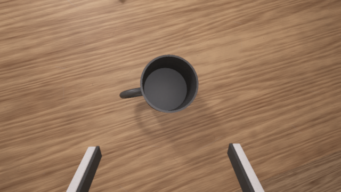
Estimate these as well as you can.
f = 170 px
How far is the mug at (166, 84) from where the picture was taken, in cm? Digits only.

33.4

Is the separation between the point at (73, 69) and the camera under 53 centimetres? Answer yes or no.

Yes

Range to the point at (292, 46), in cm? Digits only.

37.6

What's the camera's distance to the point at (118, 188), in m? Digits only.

0.313

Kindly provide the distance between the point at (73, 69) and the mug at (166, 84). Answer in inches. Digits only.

6.9

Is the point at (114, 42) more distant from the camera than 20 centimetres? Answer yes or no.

Yes

